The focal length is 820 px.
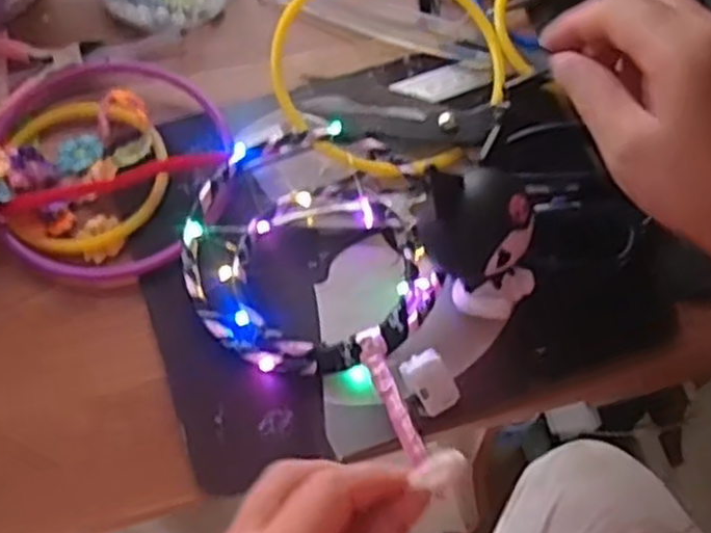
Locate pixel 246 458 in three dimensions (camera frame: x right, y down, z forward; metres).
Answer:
(-0.050, 0.089, 0.373)

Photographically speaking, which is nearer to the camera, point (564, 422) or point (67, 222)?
point (67, 222)

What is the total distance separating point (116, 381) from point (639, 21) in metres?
0.28

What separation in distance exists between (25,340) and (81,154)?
107 mm

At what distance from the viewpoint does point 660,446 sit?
0.97 metres

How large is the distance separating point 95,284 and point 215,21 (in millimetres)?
182

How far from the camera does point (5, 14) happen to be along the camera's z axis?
47.7 centimetres

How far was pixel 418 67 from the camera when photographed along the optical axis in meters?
0.47

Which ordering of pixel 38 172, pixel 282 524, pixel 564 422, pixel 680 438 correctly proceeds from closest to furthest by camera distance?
pixel 282 524
pixel 38 172
pixel 564 422
pixel 680 438

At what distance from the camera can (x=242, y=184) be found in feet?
1.39

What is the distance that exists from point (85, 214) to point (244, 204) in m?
0.08

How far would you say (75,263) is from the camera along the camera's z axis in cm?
41.5

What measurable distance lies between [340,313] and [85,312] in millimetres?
125

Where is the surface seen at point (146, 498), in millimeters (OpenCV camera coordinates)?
(-94, 105, 365)

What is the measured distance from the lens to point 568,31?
0.34 metres

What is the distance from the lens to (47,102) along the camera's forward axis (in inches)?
17.94

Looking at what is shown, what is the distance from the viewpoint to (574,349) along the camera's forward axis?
41.0 centimetres

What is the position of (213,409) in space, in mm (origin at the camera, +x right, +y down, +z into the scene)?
(-66, 67, 380)

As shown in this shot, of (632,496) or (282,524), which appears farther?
(632,496)

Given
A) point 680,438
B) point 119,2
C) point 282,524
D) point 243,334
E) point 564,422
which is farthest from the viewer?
point 680,438

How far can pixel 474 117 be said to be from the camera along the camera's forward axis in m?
0.44

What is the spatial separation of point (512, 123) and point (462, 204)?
102 mm

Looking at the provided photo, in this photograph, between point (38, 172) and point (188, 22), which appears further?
point (188, 22)
